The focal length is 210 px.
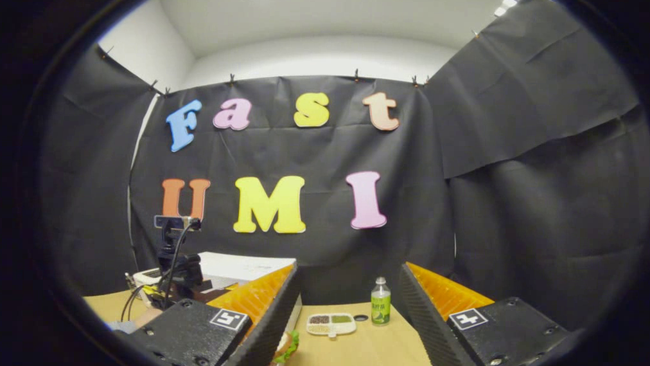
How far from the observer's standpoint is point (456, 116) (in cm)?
86.7

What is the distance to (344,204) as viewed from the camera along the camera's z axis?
97.9cm

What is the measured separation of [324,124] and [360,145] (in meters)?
0.248

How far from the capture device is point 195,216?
898 mm

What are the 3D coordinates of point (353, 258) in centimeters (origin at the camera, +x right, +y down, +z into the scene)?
(12.9, 40.2, 90.6)

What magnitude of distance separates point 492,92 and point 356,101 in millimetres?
789

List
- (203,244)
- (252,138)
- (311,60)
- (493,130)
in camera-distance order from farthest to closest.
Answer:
(311,60) > (252,138) > (203,244) > (493,130)

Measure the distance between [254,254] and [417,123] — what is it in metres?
1.212

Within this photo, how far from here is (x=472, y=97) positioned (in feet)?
2.380

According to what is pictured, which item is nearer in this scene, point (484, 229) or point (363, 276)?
point (484, 229)

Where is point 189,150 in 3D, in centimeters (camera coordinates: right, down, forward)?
(-75.4, -20.2, 95.3)

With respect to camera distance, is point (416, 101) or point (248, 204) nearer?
point (248, 204)

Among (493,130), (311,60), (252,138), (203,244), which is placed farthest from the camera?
(311,60)

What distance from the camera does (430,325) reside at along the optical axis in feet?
0.222

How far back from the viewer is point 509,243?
1.673 ft

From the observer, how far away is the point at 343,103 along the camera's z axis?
3.823 ft

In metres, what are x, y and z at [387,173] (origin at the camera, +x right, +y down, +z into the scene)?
(0.313, -0.052, 0.999)

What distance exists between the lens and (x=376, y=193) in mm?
981

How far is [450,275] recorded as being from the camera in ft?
2.704

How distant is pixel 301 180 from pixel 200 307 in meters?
0.968

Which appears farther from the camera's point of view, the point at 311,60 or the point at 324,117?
the point at 311,60

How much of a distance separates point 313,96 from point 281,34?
130.8 cm

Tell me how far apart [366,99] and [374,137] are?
12.45 inches
